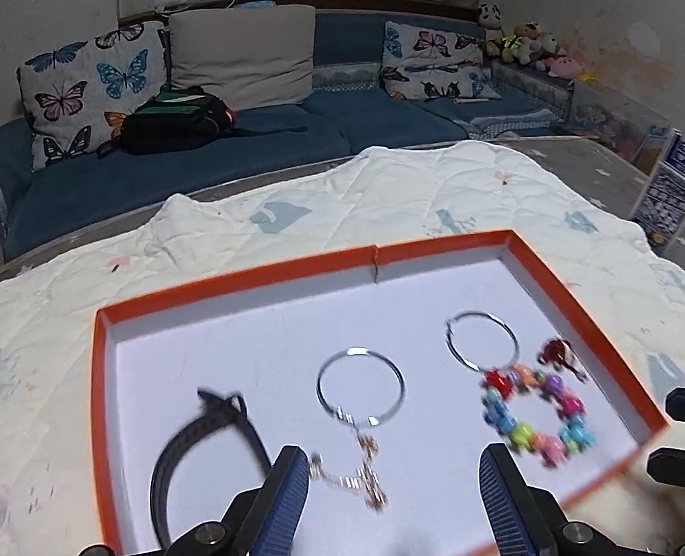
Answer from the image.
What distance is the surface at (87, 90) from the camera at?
About 1204 millimeters from the camera.
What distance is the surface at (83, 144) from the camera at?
About 1246 millimeters from the camera.
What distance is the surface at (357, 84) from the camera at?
About 1825 millimeters from the camera.
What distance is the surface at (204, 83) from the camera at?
About 1458 millimeters from the camera.
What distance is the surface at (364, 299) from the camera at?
About 273 millimeters from the camera.
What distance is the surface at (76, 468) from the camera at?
About 173 millimeters from the camera.
